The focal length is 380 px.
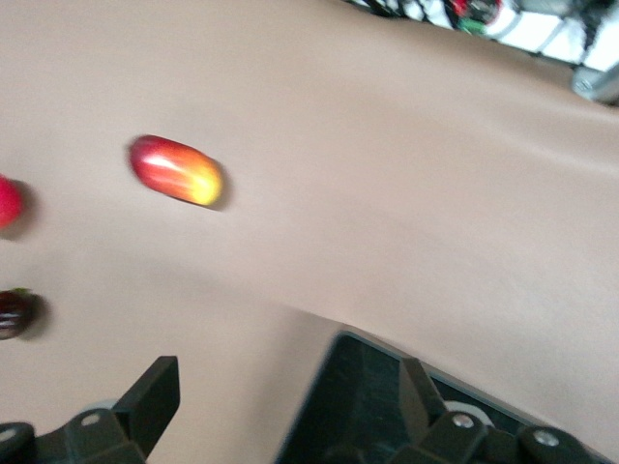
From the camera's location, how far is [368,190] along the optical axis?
45.9cm

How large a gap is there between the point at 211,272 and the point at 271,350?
122mm

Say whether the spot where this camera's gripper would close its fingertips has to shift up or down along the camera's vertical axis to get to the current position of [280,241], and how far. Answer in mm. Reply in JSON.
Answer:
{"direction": "up", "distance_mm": 56}

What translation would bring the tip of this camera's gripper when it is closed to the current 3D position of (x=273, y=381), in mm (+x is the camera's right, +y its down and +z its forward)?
(-38, 115, 291)

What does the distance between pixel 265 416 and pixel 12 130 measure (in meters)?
0.51

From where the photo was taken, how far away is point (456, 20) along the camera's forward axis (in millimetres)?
464

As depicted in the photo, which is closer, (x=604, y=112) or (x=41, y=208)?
(x=604, y=112)

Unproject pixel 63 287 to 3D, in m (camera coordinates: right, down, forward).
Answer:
(-0.326, 0.067, 0.487)

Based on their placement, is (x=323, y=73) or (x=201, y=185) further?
(x=323, y=73)

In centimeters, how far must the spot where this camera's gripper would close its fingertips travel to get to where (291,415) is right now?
32.6

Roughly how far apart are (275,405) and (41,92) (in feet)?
1.71

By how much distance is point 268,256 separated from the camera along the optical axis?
46.5cm

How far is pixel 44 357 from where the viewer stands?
483 mm

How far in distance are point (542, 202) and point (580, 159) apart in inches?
2.68

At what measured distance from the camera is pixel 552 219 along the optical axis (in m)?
0.44

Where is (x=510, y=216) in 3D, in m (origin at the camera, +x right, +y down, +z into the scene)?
(0.234, -0.024, 0.442)

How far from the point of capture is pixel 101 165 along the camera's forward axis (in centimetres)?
49.2

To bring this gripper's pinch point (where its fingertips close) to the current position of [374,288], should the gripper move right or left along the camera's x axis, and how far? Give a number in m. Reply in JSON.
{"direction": "right", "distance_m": 0.085}

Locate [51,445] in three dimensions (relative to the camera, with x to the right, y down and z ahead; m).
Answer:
(-0.071, 0.057, 0.101)

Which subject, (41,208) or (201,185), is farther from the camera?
(41,208)

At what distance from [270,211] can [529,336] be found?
34.1 centimetres

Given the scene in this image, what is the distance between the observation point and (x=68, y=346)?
481mm

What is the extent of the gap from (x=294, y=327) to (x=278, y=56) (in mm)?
344

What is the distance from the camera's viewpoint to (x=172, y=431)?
0.46 meters

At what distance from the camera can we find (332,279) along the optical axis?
0.46 meters
